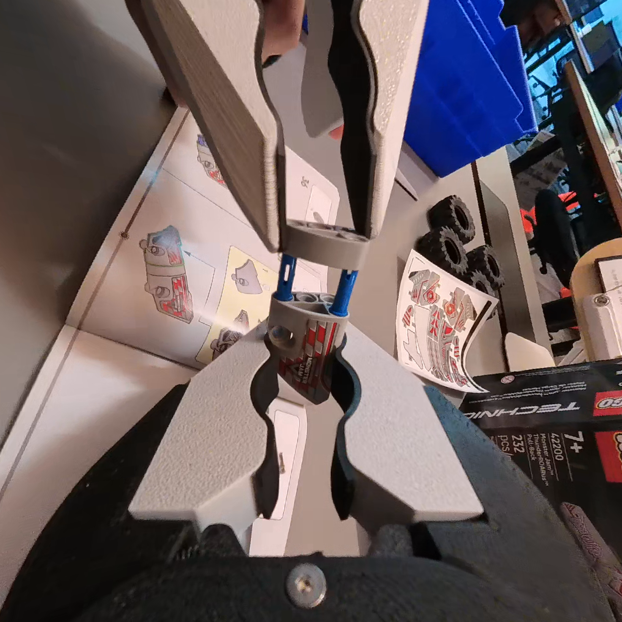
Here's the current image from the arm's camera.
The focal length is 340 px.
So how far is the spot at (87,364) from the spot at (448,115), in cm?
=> 40.4 cm or so.
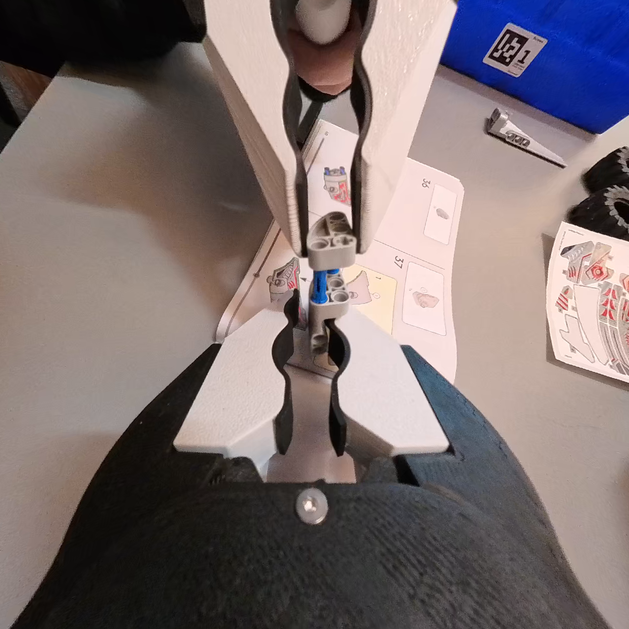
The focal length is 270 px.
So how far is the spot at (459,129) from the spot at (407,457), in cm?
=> 30.1 cm or so.
